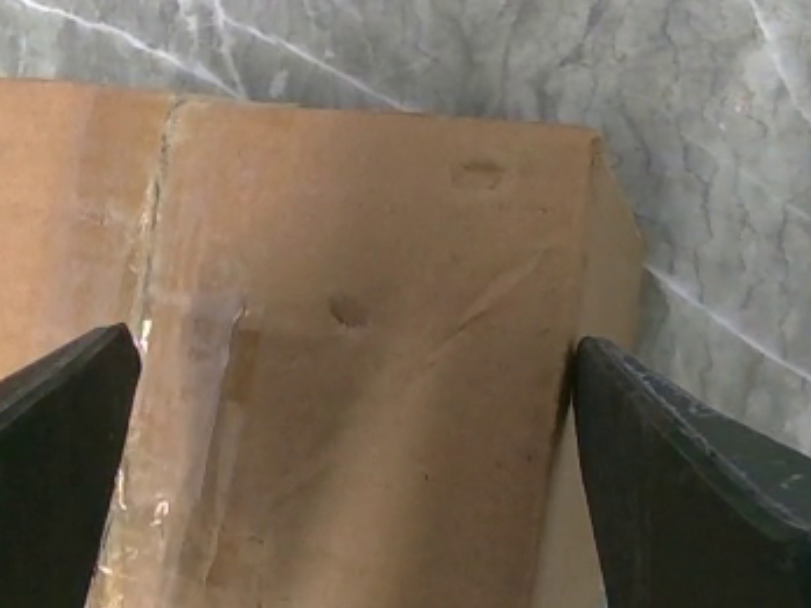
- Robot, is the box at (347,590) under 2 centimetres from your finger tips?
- No.
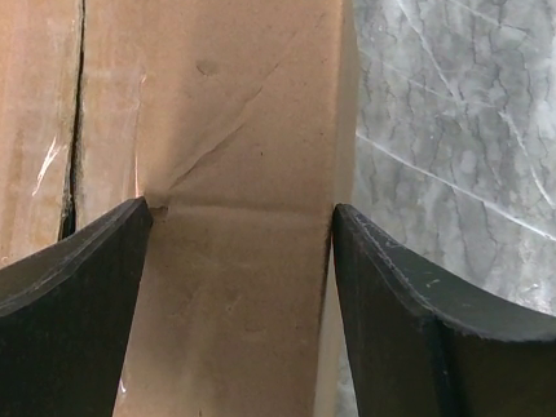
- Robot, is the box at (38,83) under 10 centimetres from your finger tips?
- Yes.
